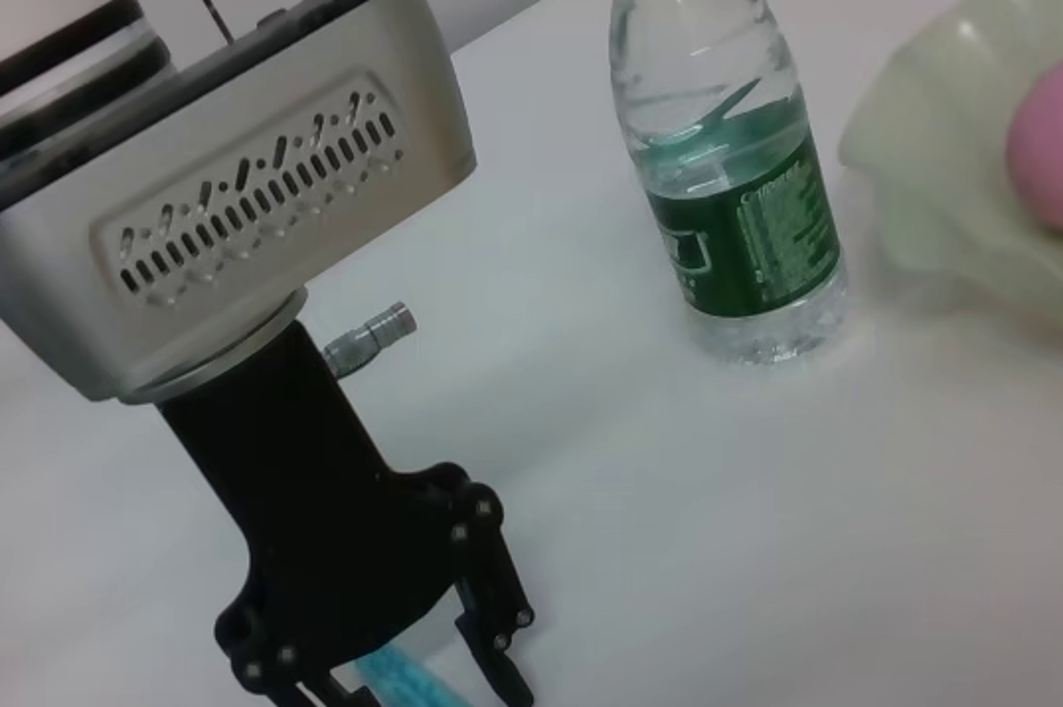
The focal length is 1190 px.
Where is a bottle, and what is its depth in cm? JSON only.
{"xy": [730, 158], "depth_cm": 39.4}
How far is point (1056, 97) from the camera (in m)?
0.41
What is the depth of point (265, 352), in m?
0.28
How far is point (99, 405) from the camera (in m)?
0.64
